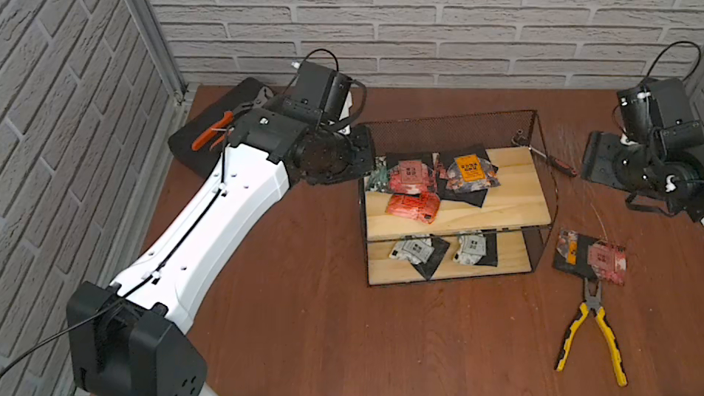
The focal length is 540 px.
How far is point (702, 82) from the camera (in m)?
1.207
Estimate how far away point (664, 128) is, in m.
0.551
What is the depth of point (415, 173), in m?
0.868
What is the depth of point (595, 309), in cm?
89.2
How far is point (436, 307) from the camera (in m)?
0.911
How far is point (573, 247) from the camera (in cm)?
97.7
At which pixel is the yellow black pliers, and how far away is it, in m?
(592, 287), 0.923 m
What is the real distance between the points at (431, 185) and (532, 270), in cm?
26.0
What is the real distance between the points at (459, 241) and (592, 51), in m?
0.552
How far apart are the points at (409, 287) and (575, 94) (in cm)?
61.0
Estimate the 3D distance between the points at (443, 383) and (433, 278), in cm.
17.0
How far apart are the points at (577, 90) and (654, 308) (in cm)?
51.8
